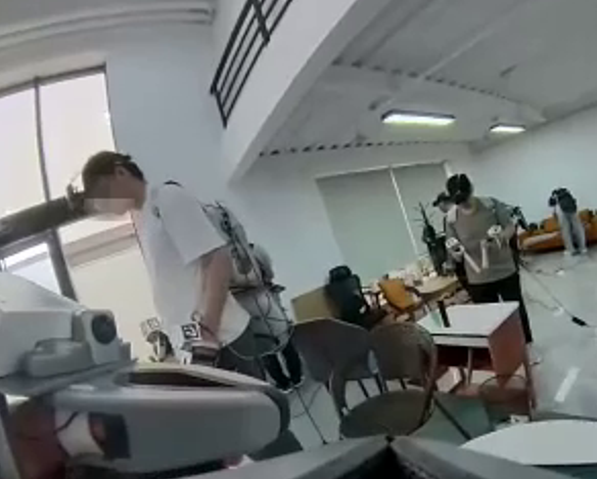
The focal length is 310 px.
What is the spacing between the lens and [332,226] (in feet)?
14.99

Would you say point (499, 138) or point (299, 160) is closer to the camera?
point (299, 160)

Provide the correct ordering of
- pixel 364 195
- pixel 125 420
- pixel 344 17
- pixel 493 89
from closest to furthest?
1. pixel 125 420
2. pixel 344 17
3. pixel 493 89
4. pixel 364 195

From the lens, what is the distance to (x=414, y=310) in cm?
372.6

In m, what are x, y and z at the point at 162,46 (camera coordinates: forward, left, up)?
(3.619, 1.760, 2.341)

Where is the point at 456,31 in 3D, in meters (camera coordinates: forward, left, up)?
(2.203, -1.211, 1.853)

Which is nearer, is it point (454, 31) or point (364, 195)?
point (454, 31)

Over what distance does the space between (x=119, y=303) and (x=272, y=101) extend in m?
2.80

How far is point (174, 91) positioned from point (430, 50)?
9.382ft

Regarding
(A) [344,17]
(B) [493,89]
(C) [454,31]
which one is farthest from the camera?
(B) [493,89]

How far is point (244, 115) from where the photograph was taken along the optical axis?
3.11 meters

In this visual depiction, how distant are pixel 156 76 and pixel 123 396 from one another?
4.32m

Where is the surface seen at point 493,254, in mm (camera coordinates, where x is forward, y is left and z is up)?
(2014, -1463, -82)

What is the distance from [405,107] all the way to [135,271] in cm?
377.6

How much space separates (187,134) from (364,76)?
2.13 metres

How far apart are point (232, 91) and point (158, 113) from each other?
908 mm

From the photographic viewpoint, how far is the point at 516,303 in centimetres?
144.7

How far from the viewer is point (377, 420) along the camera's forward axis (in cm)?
112.1

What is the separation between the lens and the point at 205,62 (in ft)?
12.54

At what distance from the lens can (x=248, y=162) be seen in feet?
11.89

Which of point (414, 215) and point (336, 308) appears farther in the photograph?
point (414, 215)

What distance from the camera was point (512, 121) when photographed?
4.48 meters

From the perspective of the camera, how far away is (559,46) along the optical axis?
234.0 centimetres
